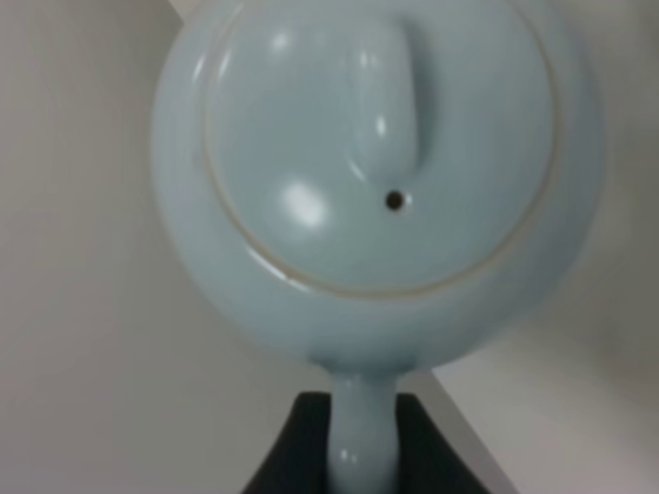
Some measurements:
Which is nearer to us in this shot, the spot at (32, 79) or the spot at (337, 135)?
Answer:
spot at (337, 135)
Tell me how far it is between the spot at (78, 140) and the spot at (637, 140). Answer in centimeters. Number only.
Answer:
25.7
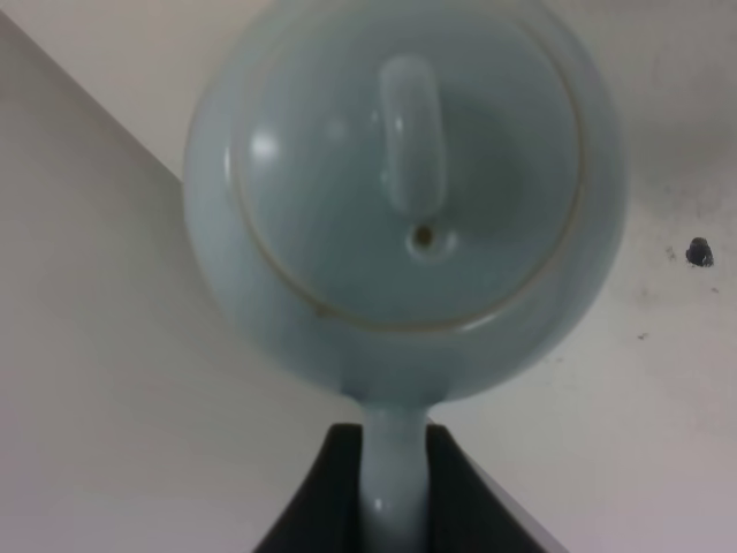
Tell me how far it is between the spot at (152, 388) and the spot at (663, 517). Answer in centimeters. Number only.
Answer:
26.5
